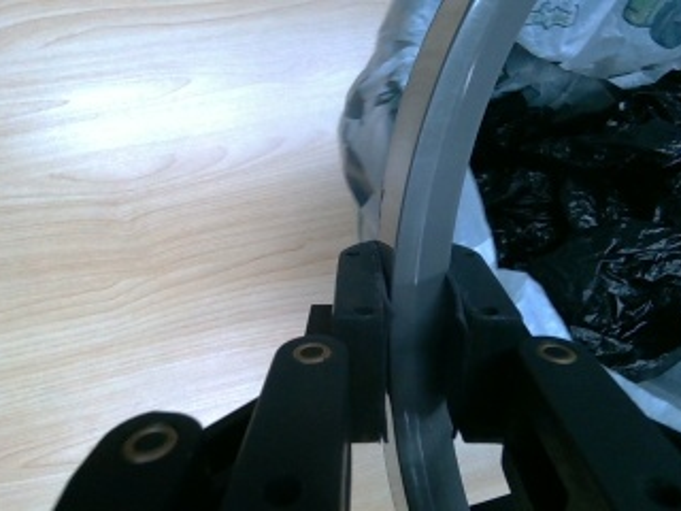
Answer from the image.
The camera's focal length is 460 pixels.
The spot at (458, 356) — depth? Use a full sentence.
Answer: The camera depth at the spot at (458, 356) is 0.081 meters.
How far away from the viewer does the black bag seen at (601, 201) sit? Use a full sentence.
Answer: The black bag seen at (601, 201) is at a depth of 0.236 meters.
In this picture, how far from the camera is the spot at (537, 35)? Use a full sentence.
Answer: Measured from the camera, the spot at (537, 35) is 0.215 meters away.
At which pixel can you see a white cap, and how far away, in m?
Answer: The camera can't see the white cap from here.
